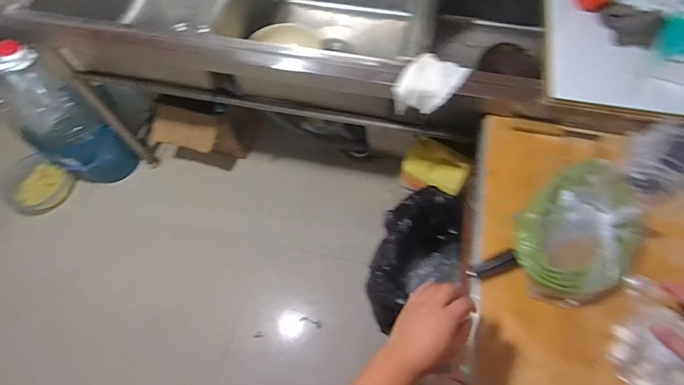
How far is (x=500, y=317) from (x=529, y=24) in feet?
2.85

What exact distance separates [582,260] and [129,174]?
161.3 cm

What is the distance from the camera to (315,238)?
150.6 centimetres

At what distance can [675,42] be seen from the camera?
2.257ft

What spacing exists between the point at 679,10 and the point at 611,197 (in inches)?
15.06

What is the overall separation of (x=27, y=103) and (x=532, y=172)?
1616 mm

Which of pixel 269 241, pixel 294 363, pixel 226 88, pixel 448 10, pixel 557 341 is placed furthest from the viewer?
pixel 269 241

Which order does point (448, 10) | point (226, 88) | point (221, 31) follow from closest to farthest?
point (221, 31) < point (226, 88) < point (448, 10)

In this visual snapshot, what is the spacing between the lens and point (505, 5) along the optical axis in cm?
107.8

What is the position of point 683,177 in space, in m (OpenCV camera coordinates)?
(0.594, -0.027, 0.646)

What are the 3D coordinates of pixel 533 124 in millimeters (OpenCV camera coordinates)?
(389, -137, 755)

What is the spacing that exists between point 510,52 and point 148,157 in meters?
1.40

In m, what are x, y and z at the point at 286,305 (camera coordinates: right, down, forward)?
(-0.213, 0.434, 1.434)

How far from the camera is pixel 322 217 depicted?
1536 mm

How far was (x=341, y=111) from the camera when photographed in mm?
1035

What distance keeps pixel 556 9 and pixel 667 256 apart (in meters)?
0.55

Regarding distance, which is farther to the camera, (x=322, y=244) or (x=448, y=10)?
(x=322, y=244)

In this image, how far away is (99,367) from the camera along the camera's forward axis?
1532mm

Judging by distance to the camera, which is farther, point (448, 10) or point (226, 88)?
point (448, 10)

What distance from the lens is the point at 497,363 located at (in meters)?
0.58

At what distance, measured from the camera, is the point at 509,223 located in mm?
684

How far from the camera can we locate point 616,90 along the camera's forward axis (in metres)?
0.79

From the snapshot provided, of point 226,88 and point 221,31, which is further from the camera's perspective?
point 226,88
